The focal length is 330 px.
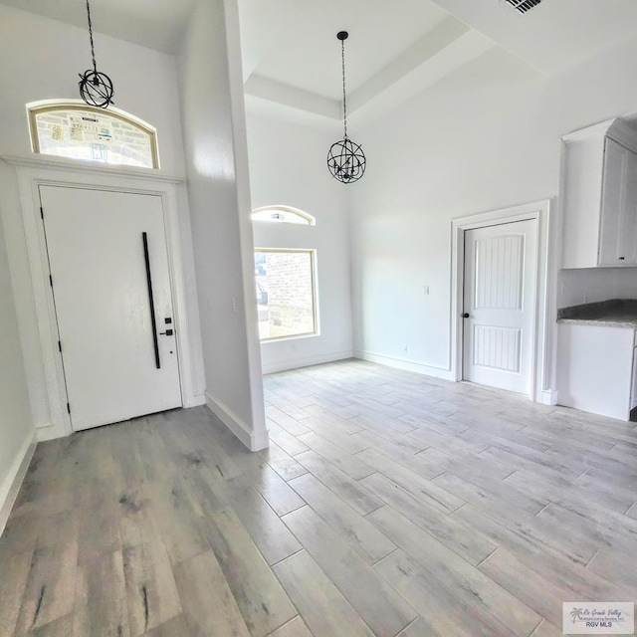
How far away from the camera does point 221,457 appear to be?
2.73 metres

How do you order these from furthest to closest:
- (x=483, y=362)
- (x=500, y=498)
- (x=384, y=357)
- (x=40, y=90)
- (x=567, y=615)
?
(x=384, y=357) > (x=483, y=362) > (x=40, y=90) > (x=500, y=498) > (x=567, y=615)

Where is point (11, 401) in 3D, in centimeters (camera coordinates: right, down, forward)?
(-238, 64, 253)

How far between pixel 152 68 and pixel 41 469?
4.02 meters

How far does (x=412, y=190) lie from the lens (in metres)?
4.85

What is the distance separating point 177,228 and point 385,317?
3456 millimetres

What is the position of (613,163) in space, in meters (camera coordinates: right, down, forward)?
(2.91, -1.53, 3.23)

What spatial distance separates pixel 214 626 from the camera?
1367 millimetres

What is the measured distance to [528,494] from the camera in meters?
2.14

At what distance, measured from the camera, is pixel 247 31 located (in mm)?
3449

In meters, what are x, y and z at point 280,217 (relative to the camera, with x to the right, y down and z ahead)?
(-0.64, -1.68, 5.44)

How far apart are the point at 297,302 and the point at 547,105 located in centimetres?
410

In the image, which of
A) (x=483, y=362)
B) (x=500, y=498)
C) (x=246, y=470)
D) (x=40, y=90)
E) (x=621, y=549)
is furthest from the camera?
(x=483, y=362)

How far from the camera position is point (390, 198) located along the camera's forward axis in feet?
17.0

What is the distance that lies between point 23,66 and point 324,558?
15.1 feet

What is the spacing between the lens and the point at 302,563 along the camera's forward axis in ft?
5.45

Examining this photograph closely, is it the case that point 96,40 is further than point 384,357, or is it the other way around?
point 384,357

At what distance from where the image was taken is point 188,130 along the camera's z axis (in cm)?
346

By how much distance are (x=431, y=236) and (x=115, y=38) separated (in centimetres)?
423

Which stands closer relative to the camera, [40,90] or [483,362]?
[40,90]

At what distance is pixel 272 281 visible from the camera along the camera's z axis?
5465 mm

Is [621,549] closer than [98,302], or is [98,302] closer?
[621,549]

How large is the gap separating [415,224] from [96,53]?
4.17 metres
